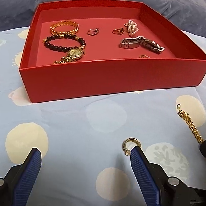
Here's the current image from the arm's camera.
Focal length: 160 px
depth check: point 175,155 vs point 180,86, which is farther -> point 180,86
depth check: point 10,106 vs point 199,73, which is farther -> point 199,73
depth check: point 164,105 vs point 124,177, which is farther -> point 164,105
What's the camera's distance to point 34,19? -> 22.1 cm
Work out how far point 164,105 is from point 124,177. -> 10.2 cm
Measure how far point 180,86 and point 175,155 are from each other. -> 10.6 cm
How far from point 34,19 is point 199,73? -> 26.7 cm
